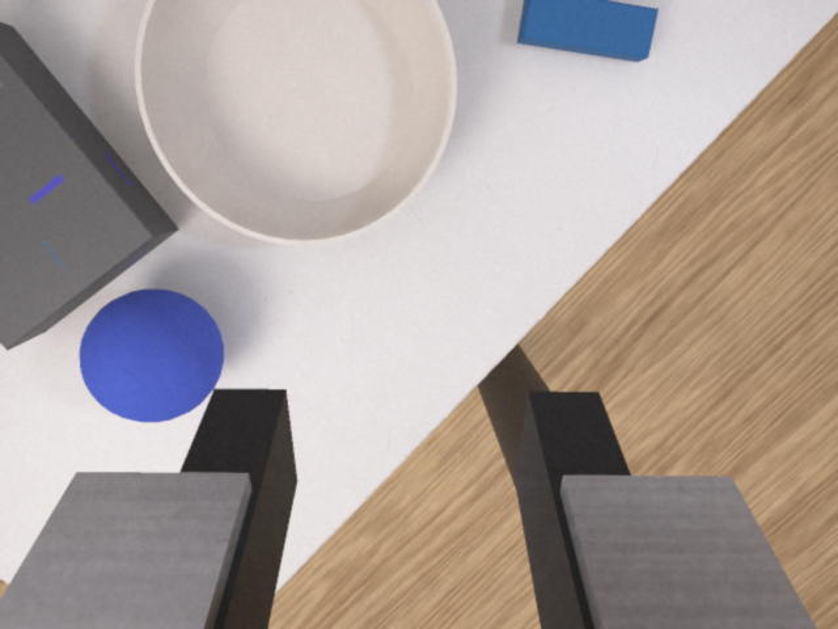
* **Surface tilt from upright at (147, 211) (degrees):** 0°
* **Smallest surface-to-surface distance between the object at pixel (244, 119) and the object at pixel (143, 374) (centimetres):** 4.4 cm
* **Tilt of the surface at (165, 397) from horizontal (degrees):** 35°
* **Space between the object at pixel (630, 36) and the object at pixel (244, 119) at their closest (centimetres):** 4.0 cm
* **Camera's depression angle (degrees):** 76°
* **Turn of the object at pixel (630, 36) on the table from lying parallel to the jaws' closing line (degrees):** 7°
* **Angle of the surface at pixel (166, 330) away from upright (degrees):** 42°
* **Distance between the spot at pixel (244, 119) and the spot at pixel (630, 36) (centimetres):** 19.2 cm
